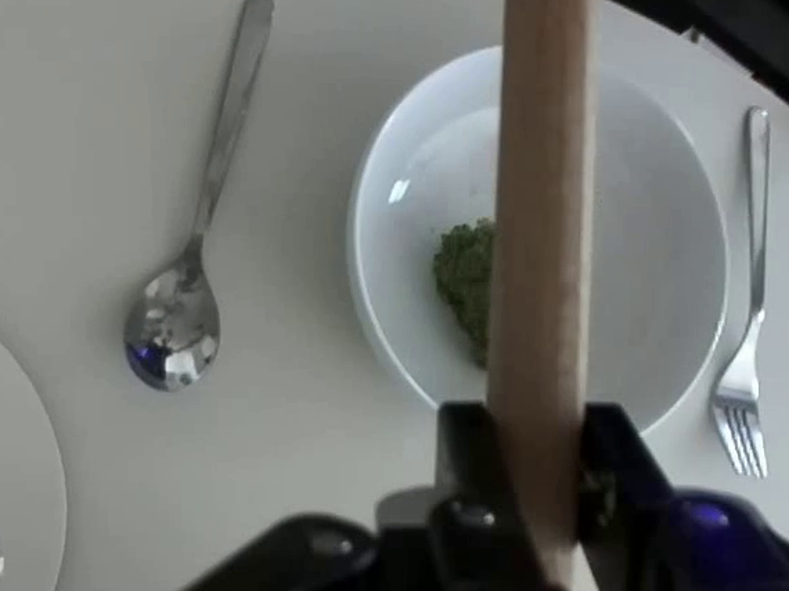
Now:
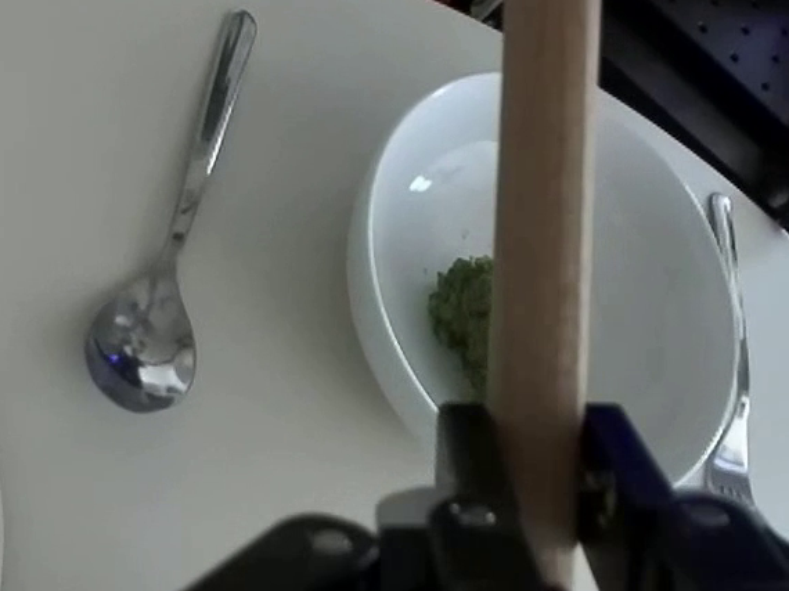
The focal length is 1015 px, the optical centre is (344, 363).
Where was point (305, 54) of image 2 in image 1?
[320, 25]
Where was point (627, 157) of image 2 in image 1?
[632, 113]
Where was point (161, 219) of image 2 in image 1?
[187, 209]
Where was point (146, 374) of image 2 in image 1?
[169, 364]
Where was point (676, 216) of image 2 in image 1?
[680, 164]
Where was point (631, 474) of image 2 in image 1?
on the gripper
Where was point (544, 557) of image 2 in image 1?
on the gripper
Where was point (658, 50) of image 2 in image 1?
out of view
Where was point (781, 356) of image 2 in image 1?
out of view
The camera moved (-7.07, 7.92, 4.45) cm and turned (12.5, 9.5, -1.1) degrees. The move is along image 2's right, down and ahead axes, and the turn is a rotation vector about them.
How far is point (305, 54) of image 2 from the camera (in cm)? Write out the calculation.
In image 1: (320, 25)
Lens distortion: small
Corrected for the turn = (320, 25) rotated by (-12.5, -9.5, 1.1) degrees = (158, 253)
Disparity in y = 253 - 54 = 199 px
Pixels from centre = 253 - 363 = -110 px
Depth = (focal length × move down - pixels from centre × move ahead) / disparity = (1015 × 7.92 - (-110) × 4.45) / 199 = (8038.8 - (-489.5)) / 199 = 8528.3 / 199 = 42.9 cm
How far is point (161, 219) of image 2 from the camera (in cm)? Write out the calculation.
In image 1: (187, 209)
Lens distortion: small
Corrected for the turn = (187, 209) rotated by (-12.5, -9.5, 1.1) degrees = (11, 426)
Disparity in y = 426 - 219 = 207 px
Pixels from centre = 426 - 363 = 63 px
Depth = (focal length × move down - pixels from centre × move ahead) / disparity = (1015 × 7.92 - 63 × 4.45) / 207 = (8038.8 - 280.35) / 207 = 7758.45 / 207 = 37.5 cm
